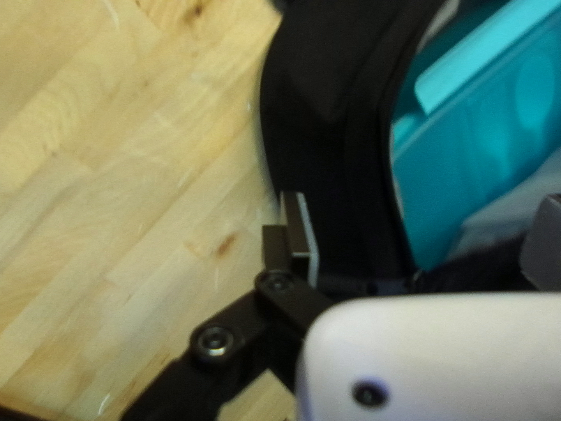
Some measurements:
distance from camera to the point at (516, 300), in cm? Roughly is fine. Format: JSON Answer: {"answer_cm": 9}
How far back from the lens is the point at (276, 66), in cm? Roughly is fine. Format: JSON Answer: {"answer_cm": 28}
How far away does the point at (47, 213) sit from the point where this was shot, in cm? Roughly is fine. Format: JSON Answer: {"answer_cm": 26}
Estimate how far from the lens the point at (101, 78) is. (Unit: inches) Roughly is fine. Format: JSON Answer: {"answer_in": 10}
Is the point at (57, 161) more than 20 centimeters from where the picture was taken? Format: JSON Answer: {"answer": true}
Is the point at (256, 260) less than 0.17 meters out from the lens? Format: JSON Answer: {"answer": false}
